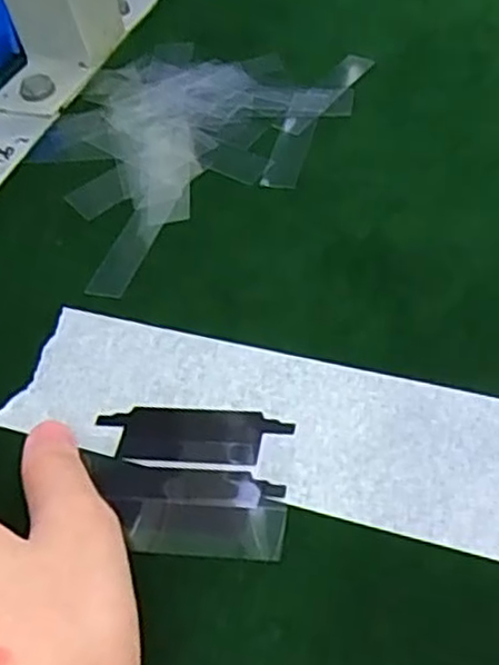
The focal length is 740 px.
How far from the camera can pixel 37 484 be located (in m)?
0.212

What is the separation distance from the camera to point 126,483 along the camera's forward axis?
9.31 inches

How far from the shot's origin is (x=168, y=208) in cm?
31.3

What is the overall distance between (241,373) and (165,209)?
9.3cm

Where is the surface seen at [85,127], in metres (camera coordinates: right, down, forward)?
(-0.079, -0.100, 0.362)

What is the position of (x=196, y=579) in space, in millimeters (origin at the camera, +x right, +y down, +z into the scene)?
(-14, 68, 214)

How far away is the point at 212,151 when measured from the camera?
33.4 centimetres

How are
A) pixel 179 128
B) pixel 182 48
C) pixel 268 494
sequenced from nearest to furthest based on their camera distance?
pixel 268 494 → pixel 179 128 → pixel 182 48

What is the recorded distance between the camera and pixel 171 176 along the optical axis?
0.327 meters

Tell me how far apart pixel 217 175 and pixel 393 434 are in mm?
150

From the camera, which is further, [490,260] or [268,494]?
[490,260]

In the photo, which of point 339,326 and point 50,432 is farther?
point 339,326

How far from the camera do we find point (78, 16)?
376 millimetres

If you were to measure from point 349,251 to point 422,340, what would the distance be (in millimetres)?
50

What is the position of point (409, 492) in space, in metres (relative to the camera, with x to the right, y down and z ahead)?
(0.047, 0.046, 0.218)

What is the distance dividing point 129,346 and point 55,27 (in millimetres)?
206

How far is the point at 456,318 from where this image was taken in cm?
25.4

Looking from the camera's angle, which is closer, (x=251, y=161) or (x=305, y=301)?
(x=305, y=301)

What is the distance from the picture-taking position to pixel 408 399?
9.31 inches

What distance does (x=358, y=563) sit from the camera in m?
0.208

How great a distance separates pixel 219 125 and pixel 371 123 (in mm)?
72

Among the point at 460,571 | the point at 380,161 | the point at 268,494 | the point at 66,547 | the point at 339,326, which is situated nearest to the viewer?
the point at 66,547

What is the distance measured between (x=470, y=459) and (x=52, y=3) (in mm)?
302
